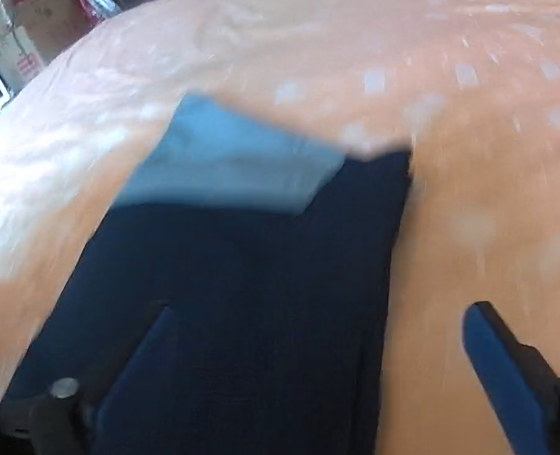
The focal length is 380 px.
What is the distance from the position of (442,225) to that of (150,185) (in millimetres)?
277

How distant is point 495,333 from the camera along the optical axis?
100mm

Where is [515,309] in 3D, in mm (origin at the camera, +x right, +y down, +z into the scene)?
(157, 57, 222)

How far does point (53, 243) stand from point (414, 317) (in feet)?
1.341

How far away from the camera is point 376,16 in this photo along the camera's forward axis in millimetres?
588

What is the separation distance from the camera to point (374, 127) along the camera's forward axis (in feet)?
1.283

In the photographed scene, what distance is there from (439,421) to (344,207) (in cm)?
18.0

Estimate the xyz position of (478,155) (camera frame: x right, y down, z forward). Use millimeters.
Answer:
(184, -67, 322)

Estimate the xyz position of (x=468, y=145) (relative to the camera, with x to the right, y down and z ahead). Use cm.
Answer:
(18.0, -8.0, 33.4)

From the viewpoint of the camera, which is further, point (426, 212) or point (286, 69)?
point (286, 69)

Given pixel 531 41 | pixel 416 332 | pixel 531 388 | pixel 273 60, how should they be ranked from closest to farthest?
pixel 531 388 < pixel 416 332 < pixel 531 41 < pixel 273 60

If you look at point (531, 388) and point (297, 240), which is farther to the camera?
point (297, 240)

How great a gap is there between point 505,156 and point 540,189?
0.164ft

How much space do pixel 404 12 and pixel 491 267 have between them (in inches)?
20.74

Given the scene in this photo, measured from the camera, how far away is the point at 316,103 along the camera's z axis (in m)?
0.450

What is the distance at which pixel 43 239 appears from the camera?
1.407ft

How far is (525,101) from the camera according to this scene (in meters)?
0.342

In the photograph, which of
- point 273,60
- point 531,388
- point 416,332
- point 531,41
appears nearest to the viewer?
point 531,388

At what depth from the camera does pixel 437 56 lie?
449 millimetres

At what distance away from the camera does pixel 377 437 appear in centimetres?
20.0

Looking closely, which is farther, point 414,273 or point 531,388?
point 414,273

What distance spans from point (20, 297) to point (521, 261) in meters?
0.502

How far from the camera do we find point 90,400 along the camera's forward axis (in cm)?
7.4
